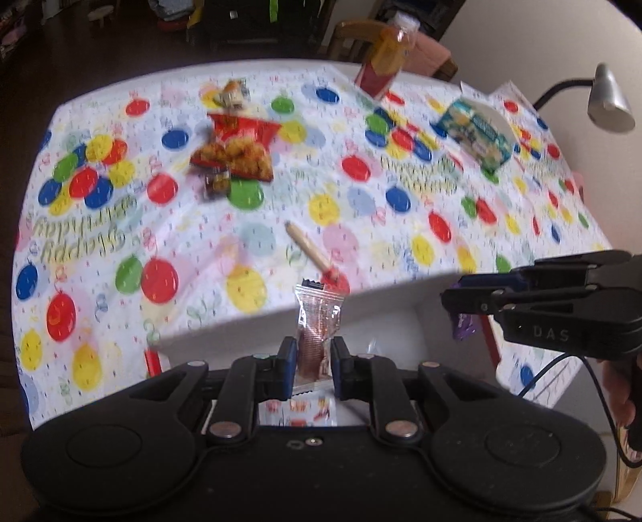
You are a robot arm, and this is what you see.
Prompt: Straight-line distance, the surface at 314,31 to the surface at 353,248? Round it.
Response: Best guess: 77 inches.

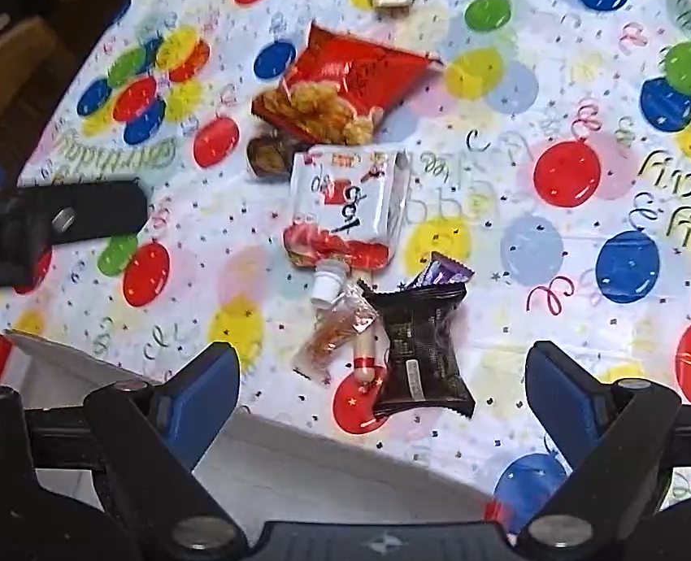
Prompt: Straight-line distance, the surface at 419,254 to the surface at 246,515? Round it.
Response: Best guess: 7 inches.

